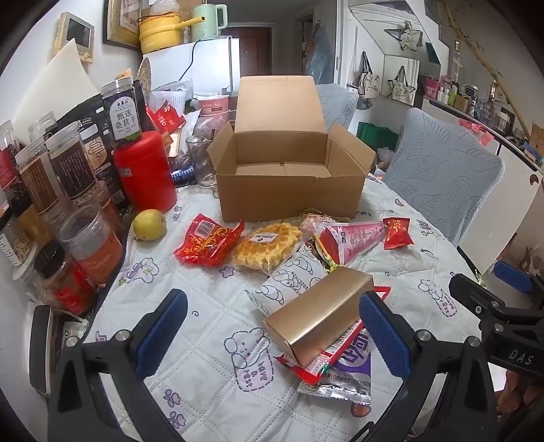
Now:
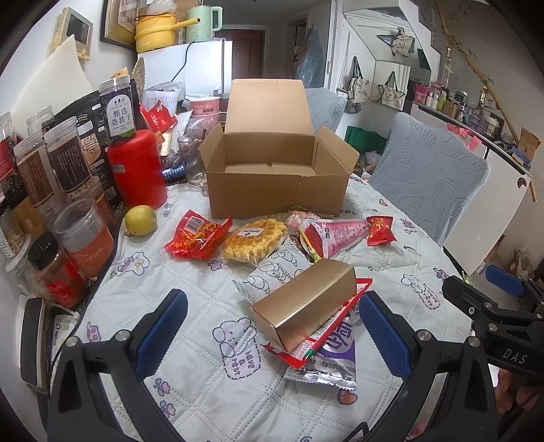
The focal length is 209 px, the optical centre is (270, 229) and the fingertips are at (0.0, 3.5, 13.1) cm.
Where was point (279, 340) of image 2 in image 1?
[294, 355]
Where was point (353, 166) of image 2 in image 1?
[369, 166]
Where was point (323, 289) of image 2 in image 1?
[341, 302]
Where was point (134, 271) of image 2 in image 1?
[143, 278]
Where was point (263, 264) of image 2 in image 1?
[277, 272]
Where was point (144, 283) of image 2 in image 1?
[153, 291]
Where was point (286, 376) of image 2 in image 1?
[299, 389]
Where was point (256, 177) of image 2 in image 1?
[268, 179]
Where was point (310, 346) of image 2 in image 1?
[326, 361]
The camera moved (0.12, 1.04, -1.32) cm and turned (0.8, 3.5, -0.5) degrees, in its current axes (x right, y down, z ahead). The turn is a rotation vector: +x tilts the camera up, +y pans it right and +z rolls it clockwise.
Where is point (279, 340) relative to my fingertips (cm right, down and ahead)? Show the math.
In image 1: (294, 355)
Lens distortion: too large to triangulate
Depth: about 15.3 cm
Right of the camera: about 0.7 cm
Down from the camera: about 9.0 cm
From the fingertips = (right, down, depth) - fingertips = (0.7, 9.0, 15.3) - (0.0, 3.5, 13.1) = (0.7, 5.5, 2.2) cm
Between the fingers? no
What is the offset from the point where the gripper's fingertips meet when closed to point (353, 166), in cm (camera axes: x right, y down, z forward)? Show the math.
In image 1: (369, 166)
Lens distortion: too large to triangulate
Depth: about 31.5 cm
Right of the camera: about 13.6 cm
Down from the camera: about -10.5 cm
From the fingertips = (right, down, depth) - fingertips = (13.6, -10.5, 31.5) - (0.0, 3.5, 13.1) = (13.6, -14.0, 18.4) cm
Between the fingers? no
